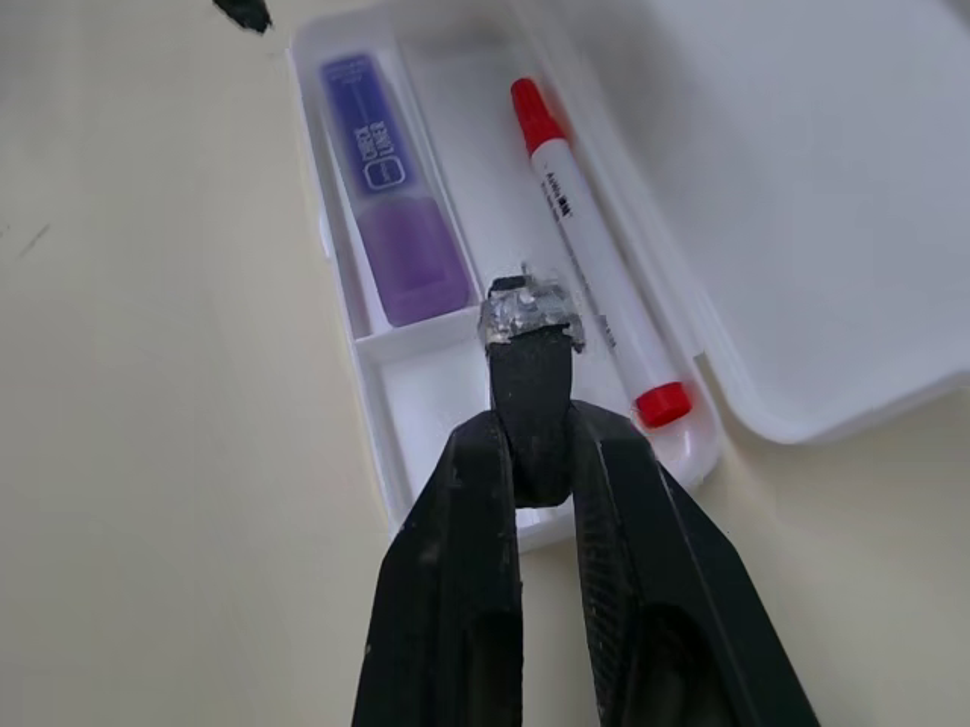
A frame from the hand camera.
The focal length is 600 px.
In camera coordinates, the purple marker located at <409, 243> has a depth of 18 cm.
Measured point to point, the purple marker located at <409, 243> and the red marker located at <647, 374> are 8 cm apart.
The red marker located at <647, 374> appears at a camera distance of 17 cm.
